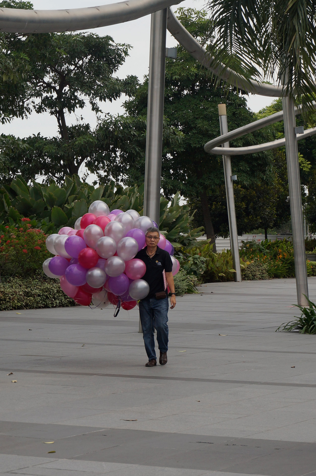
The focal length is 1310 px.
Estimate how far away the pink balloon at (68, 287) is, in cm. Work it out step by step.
Edges: (60, 278), (76, 293)
True size ≈ 27.8 cm
Size in pixels = sqrt((76 - 60)^2 + (293 - 278)^2) = 22 px
Depth = focal length * true size / size in pixels = 1310 * 27.8 / 22 = 1655.4 cm
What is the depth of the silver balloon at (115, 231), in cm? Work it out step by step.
Edges: (106, 225), (123, 237)
True size ≈ 25.5 cm
Size in pixels = sqrt((123 - 106)^2 + (237 - 225)^2) = 21 px
Depth = focal length * true size / size in pixels = 1310 * 25.5 / 21 = 1590.7 cm
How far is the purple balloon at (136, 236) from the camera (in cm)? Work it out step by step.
Edges: (129, 230), (143, 247)
True size ≈ 27.5 cm
Size in pixels = sqrt((143 - 129)^2 + (247 - 230)^2) = 22 px
Depth = focal length * true size / size in pixels = 1310 * 27.5 / 22 = 1637.5 cm
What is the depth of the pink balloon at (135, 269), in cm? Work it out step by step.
Edges: (134, 258), (134, 279)
True size ≈ 25.6 cm
Size in pixels = 279 - 258 = 21 px
Depth = focal length * true size / size in pixels = 1310 * 25.6 / 21 = 1597.0 cm
